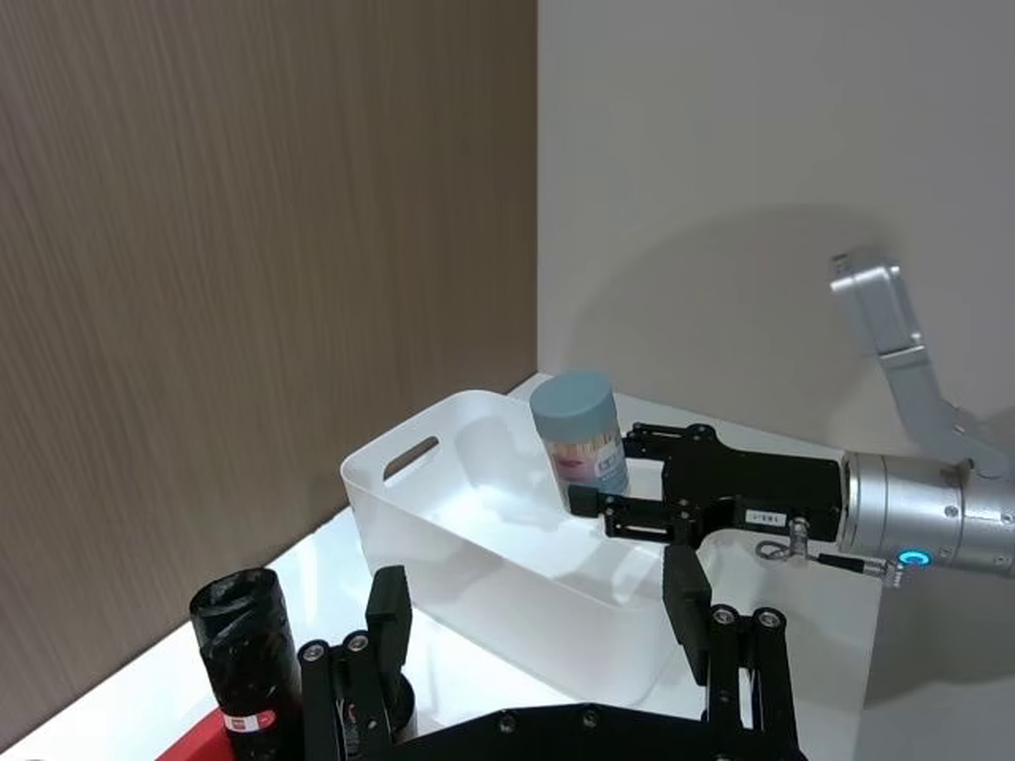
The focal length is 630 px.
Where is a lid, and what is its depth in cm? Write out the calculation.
Position in the image: (573, 405)
Edges: (533, 417), (613, 397)
Apparent span = √((613 - 533)² + (417 - 397)²) = 82 px
Real span ≈ 4.7 cm
Distance = focal length · real span / apparent span = 630 · 4.7 / 82 = 36.1 cm
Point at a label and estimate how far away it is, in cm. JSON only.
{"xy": [755, 516], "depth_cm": 34.8}
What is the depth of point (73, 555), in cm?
44.4
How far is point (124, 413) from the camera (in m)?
0.451
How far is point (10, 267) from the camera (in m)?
0.374
